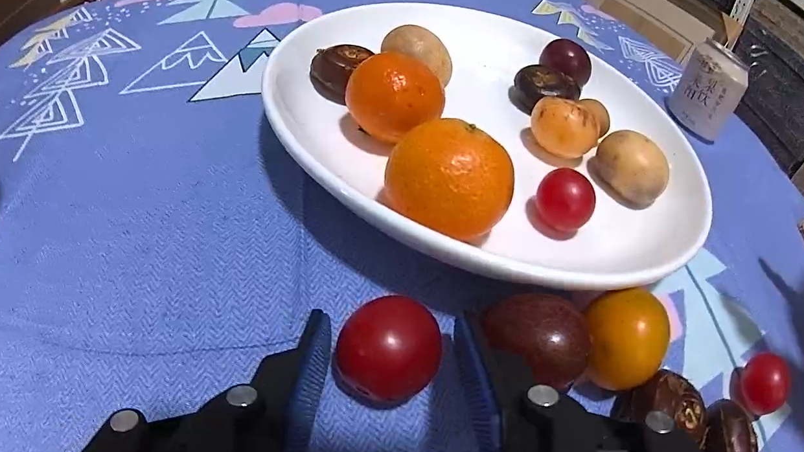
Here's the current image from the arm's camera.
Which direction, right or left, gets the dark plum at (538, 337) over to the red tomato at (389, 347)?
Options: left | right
left
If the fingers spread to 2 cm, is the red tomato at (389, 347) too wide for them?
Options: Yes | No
Yes
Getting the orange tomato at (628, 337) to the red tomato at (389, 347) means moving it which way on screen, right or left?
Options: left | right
left
